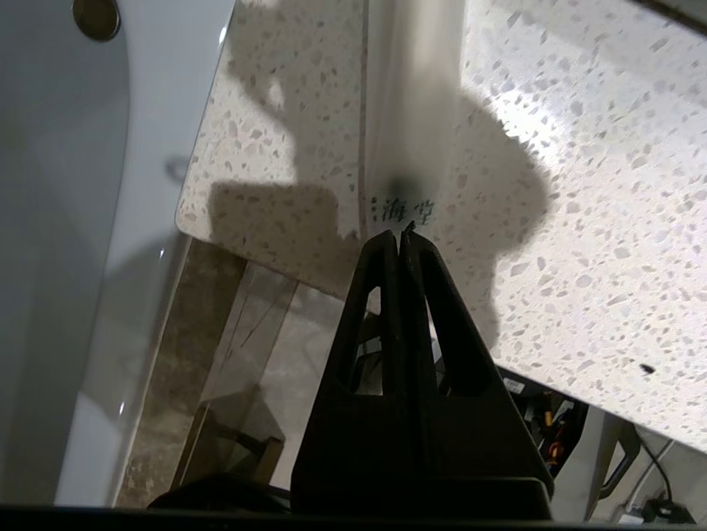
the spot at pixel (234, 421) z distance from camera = 1.28 m
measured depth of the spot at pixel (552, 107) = 0.18 m
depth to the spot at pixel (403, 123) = 0.17 m
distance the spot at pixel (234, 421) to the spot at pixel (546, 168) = 1.25 m
